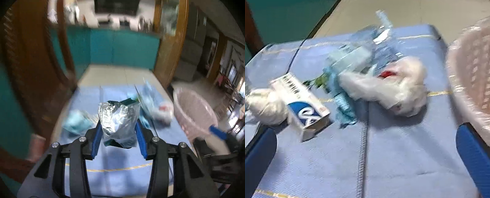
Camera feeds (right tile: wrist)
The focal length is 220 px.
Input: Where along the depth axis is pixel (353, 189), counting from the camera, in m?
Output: 0.23 meters
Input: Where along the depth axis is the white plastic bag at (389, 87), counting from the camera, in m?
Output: 0.25 meters
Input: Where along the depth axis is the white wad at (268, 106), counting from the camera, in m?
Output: 0.29 meters
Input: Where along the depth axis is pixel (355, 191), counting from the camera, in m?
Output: 0.23 meters
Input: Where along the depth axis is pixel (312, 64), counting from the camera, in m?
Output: 0.41 meters
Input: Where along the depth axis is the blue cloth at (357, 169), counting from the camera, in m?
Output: 0.25 meters
